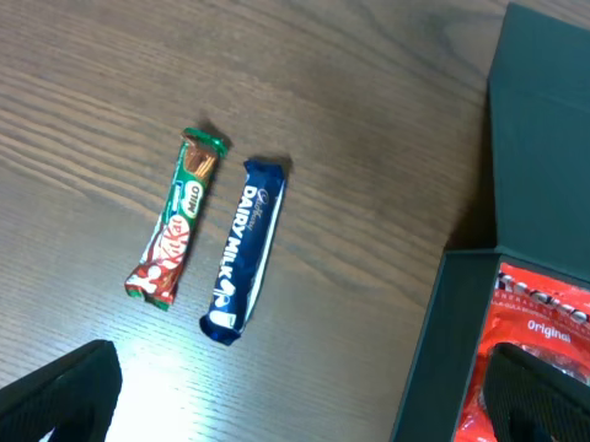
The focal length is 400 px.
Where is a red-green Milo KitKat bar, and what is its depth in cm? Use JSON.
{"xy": [150, 284], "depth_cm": 30.0}
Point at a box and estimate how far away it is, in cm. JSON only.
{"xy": [589, 97], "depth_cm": 36.3}
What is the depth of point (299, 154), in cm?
34.0
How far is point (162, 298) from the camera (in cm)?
30.9
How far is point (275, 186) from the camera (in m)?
0.31
